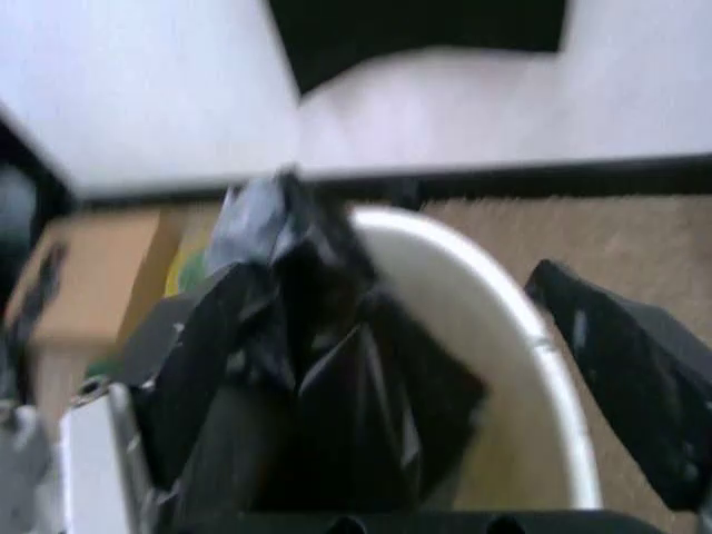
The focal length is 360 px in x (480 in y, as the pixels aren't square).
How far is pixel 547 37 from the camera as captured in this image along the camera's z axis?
0.347m

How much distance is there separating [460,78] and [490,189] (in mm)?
155

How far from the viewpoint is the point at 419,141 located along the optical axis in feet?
1.721

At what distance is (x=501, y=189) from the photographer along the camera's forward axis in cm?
54.4

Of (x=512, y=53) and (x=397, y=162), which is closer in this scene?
(x=512, y=53)

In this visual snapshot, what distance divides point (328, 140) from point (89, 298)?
46.1 cm

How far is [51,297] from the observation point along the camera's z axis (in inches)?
25.41

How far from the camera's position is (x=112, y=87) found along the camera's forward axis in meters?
0.570

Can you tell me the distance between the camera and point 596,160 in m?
0.481

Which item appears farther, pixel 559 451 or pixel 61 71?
pixel 61 71

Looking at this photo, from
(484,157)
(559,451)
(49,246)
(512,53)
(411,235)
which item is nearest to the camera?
(559,451)

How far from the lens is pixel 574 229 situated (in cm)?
49.8

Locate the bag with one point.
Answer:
(300, 367)

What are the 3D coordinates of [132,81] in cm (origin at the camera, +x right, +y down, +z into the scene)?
(-33.7, -22.1, 55.5)

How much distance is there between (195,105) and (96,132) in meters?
0.235

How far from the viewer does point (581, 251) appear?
482mm

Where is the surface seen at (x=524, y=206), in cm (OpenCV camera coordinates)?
(25.8, -7.3, 53.6)

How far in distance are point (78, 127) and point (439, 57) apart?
25.13 inches
